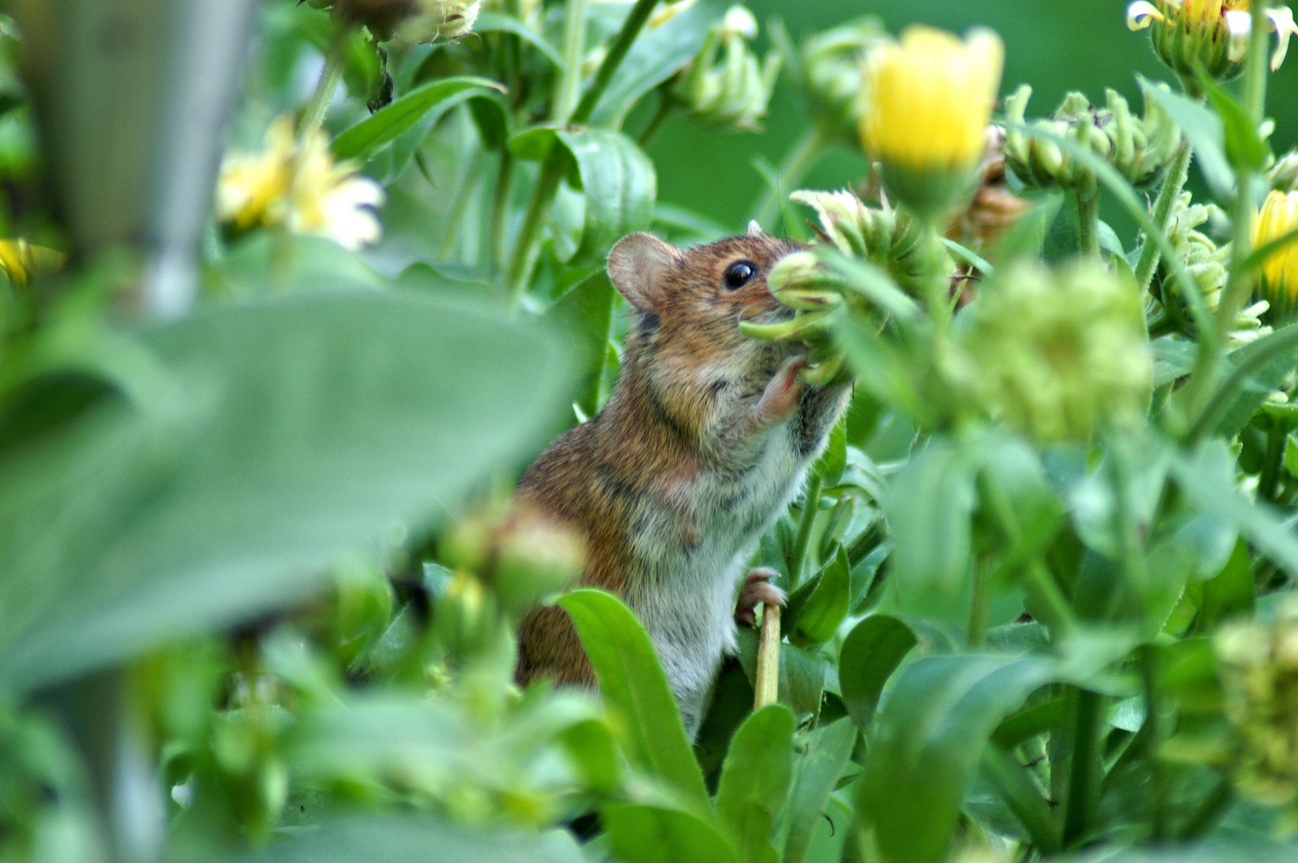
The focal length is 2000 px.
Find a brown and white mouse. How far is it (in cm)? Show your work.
Position in the image: (680, 461)
Endpoints: (595, 683), (754, 224)
Apparent span = sqrt((754 - 595)^2 + (683 - 224)^2) = 486 px
Physical span ≈ 8.0 cm
Distance = focal length * physical span / apparent span = 2000 * 8.0 / 486 = 32.9 cm
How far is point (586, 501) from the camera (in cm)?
32.7
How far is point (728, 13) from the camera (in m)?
0.294
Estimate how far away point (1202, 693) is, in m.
0.148
